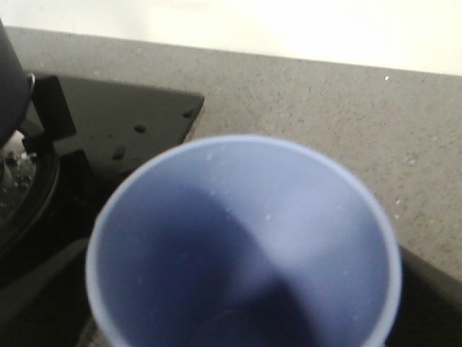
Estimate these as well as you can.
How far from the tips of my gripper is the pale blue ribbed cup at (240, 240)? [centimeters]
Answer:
2.0 cm.
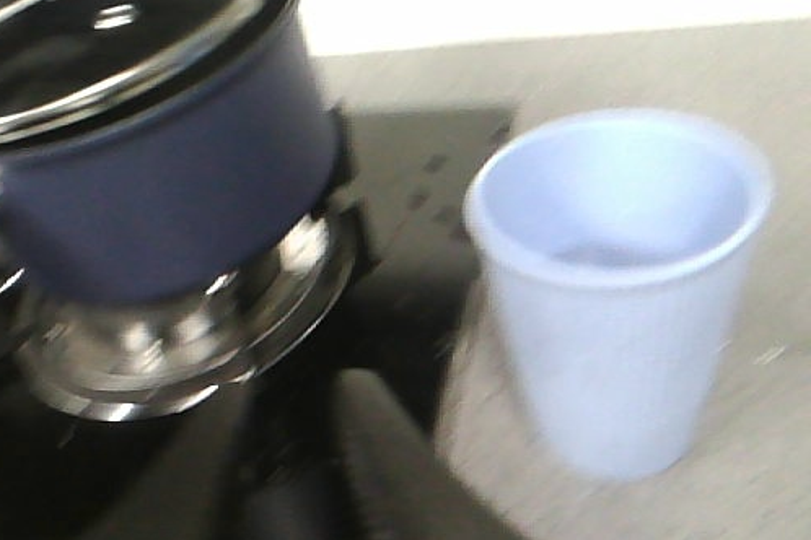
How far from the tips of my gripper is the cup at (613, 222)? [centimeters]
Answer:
20.2 cm.
